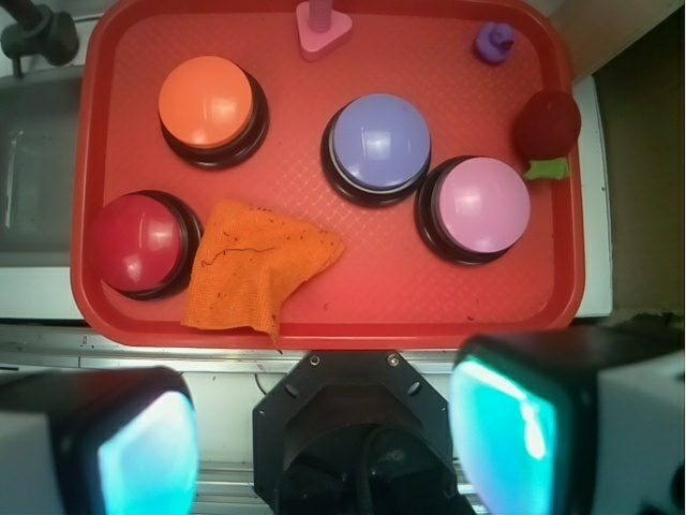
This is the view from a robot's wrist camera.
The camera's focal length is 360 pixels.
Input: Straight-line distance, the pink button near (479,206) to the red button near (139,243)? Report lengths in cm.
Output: 24.8
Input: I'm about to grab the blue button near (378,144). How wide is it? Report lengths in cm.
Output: 7.7
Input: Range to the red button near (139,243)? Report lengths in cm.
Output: 24.6
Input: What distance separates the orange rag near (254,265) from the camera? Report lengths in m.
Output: 0.261
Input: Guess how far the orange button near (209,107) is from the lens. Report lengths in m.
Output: 0.259
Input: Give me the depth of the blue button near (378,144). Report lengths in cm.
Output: 25.9
